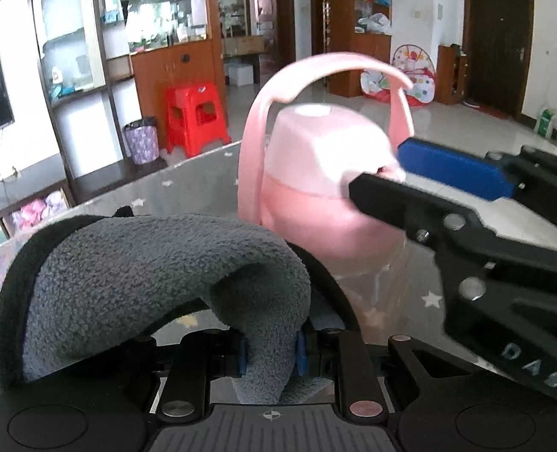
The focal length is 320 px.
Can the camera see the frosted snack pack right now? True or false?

false

